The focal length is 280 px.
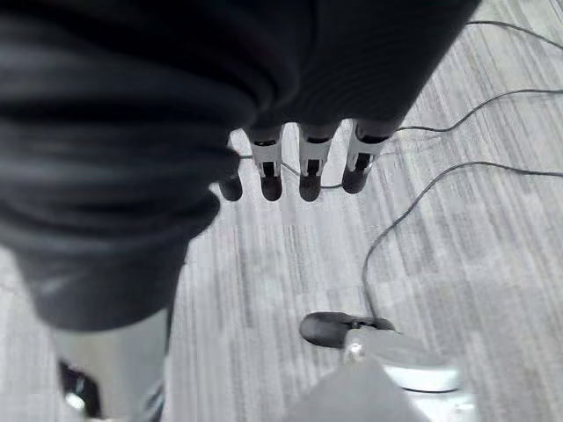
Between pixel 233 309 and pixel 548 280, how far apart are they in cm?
70.6

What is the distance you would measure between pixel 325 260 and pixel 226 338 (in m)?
0.298

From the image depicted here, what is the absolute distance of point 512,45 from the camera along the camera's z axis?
786 millimetres

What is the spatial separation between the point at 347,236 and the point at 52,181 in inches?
25.98

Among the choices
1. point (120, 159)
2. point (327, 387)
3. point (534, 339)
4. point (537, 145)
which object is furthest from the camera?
point (537, 145)

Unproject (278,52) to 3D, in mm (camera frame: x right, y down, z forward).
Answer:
(2, -44, 72)

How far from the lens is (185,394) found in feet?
2.161

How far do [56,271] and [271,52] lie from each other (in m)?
0.079

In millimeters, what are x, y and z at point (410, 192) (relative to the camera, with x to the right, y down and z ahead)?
(353, -76, 696)

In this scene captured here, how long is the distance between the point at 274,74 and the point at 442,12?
5.9 centimetres

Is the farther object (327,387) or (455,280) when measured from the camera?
(455,280)

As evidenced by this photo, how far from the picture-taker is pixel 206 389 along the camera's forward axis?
646 millimetres

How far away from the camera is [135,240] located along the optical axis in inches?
2.87

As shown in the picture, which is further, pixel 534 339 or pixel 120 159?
pixel 534 339

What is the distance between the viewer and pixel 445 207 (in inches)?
26.64

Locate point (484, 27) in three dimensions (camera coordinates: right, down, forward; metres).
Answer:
(0.636, -0.579, 0.814)

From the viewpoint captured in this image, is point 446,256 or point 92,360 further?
point 446,256

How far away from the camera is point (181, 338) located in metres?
0.687

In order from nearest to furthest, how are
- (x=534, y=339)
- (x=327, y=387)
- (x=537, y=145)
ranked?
1. (x=327, y=387)
2. (x=534, y=339)
3. (x=537, y=145)

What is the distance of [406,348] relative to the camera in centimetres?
30.6

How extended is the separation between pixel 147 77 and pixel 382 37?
6.5 cm

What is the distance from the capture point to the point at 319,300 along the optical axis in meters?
0.638

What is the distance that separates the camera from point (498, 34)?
802 millimetres
